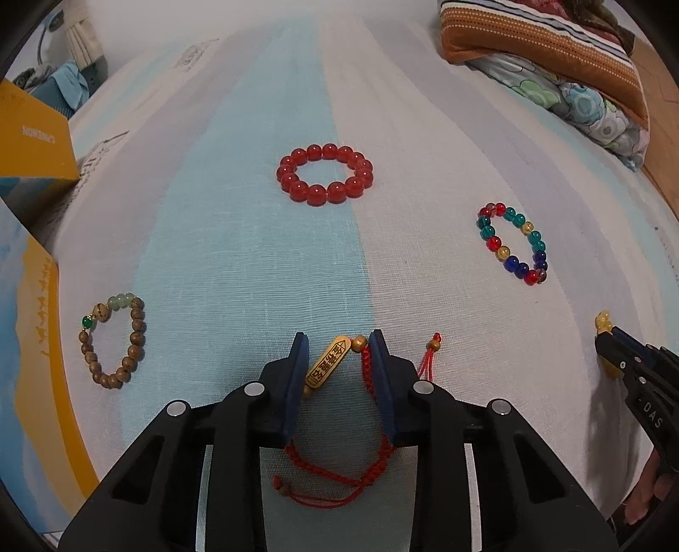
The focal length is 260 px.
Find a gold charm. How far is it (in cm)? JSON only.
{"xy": [333, 355], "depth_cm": 11.6}
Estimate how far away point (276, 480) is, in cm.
8.7
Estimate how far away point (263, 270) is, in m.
0.141
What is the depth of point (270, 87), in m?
0.295
